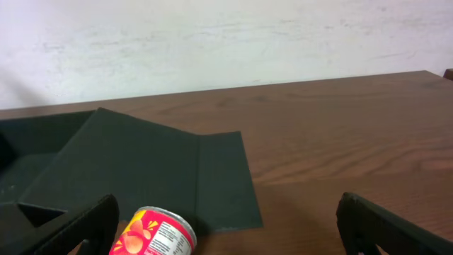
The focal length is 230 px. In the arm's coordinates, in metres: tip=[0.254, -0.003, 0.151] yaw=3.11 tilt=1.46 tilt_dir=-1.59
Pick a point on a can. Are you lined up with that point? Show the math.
Can: pixel (158, 234)
Where the gripper would land if lowered vertically: below the picture
Gap right in the picture ~ -0.067 m
Gap up in the picture ~ 0.054 m
Picture right, in the arm's axes = (cos(yaw), sin(yaw)) = (cos(3.11), sin(3.11)) = (-1.000, 0.032)
Picture up, in the arm's axes = (-sin(yaw), cos(yaw)) = (-0.032, -1.000)
Move = gap right * picture right + gap up * picture up = -0.067 * (-1.000, 0.032) + 0.054 * (-0.032, -1.000) = (0.065, -0.056) m
Target = tip + move = (0.254, -0.003) + (0.065, -0.056) = (0.319, -0.059) m
Distance to move = sqrt(0.065**2 + (-0.056)**2) = 0.086 m
Lined up (within 0.02 m)? 0.086 >= 0.02, so no
